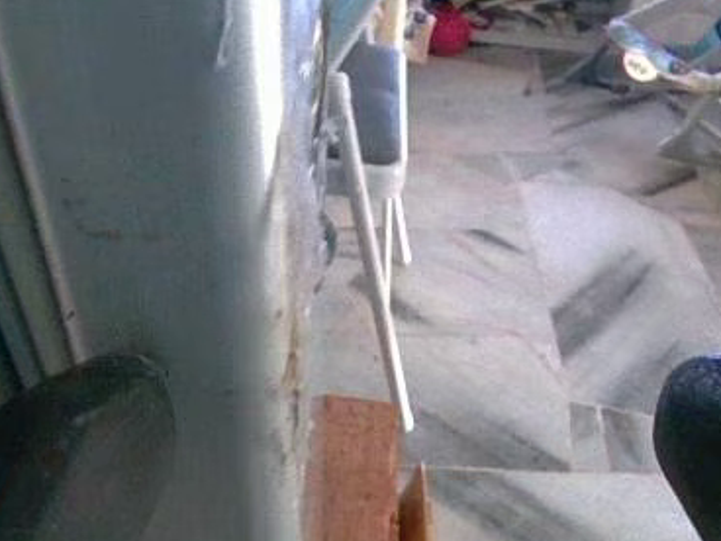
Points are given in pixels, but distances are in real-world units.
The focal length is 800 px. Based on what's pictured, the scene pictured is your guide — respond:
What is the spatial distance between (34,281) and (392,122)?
0.891 m

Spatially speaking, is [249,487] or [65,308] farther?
[249,487]

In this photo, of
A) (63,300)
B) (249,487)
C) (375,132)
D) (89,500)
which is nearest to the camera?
(89,500)

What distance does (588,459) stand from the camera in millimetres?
1060

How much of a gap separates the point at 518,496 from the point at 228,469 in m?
0.951

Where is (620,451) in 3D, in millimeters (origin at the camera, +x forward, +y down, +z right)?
(1074, 251, 358)

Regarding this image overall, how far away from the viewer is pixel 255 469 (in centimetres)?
11.5

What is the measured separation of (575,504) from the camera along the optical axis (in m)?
0.997

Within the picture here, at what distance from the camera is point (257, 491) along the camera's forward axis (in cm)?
11.9

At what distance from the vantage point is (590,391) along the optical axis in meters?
1.169

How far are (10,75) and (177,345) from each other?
0.117 feet

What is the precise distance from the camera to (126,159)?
0.086m

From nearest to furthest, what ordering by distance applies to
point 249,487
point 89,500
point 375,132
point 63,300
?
point 89,500 → point 63,300 → point 249,487 → point 375,132

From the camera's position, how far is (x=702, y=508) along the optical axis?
0.090 m

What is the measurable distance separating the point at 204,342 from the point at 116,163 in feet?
0.081

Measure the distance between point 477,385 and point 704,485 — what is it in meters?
1.091

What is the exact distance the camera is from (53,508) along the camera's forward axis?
6.6 centimetres

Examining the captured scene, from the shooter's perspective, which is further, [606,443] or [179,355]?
[606,443]

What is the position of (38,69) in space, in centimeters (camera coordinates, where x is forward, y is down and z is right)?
(8.0, -2.0, -3.2)

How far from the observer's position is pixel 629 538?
961 millimetres

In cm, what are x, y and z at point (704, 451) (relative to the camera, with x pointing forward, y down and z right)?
(8.9, 2.1, 3.9)
